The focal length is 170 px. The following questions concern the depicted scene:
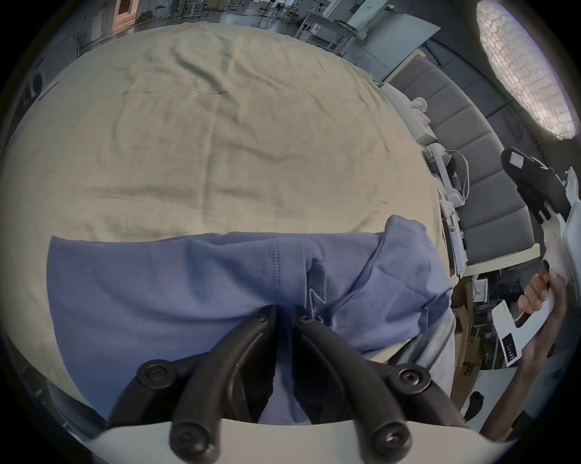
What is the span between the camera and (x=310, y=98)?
0.241 metres

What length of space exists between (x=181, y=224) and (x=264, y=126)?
5.63 inches

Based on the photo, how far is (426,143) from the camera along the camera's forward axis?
0.528 metres

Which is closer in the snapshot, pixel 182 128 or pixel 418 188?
pixel 182 128

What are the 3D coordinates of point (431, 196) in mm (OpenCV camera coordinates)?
(384, -98, 359)

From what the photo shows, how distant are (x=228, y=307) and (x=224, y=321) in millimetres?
12

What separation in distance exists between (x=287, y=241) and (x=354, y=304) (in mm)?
80

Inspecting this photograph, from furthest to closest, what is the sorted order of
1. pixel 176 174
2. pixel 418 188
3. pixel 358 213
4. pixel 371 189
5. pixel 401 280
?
1. pixel 418 188
2. pixel 371 189
3. pixel 358 213
4. pixel 401 280
5. pixel 176 174

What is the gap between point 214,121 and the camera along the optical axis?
0.491ft

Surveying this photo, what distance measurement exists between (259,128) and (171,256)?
0.159 meters

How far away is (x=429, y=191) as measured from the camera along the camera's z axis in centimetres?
36.7

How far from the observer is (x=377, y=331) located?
0.135m

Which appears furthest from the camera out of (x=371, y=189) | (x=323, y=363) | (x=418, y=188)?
(x=418, y=188)

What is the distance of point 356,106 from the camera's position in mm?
315

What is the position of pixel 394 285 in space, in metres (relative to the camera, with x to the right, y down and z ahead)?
(0.099, 0.051, 0.140)

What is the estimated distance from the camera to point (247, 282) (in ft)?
0.337

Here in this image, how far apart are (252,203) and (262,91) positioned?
0.192 meters

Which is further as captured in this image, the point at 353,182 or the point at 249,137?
the point at 353,182

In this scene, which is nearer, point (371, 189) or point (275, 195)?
point (275, 195)

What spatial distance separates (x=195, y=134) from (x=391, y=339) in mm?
294

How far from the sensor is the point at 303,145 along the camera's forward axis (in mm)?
192

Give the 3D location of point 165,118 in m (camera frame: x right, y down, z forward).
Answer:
(-0.136, -0.124, 0.125)

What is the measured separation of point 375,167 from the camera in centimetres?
25.3
